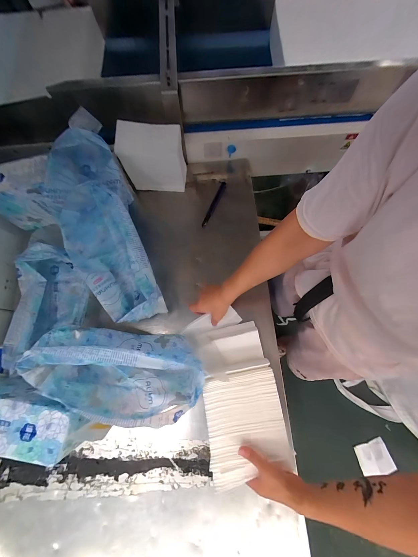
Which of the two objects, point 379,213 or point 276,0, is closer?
point 379,213

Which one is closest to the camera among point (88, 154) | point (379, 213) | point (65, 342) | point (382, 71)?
point (379, 213)

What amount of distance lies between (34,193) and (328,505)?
847mm

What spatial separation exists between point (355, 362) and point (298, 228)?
12.23 inches

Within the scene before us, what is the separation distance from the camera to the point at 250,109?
65.6 centimetres

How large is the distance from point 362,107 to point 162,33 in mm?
619

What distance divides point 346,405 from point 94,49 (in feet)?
6.021

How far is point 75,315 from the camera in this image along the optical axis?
1.792 feet

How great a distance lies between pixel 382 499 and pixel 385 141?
0.433 meters

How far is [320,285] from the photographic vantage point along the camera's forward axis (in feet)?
1.455

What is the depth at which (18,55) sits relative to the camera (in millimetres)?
671

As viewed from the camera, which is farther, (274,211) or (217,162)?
(274,211)

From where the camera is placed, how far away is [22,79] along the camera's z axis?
70.8cm

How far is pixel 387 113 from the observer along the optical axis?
8.23 inches

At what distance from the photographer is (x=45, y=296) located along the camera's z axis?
616mm

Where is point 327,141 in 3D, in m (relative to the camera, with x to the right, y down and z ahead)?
(0.383, -0.442, 0.724)

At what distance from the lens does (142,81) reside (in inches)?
20.54

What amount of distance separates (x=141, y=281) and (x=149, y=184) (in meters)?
0.330

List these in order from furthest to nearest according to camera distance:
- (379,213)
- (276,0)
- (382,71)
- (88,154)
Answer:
1. (276,0)
2. (382,71)
3. (88,154)
4. (379,213)

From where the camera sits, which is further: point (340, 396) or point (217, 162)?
point (340, 396)

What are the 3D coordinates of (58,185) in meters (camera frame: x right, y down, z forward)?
(-0.346, -0.213, 0.515)

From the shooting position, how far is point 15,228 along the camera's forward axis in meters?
0.642

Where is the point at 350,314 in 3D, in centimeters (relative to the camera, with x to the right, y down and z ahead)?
(23.2, 5.9, 36.6)
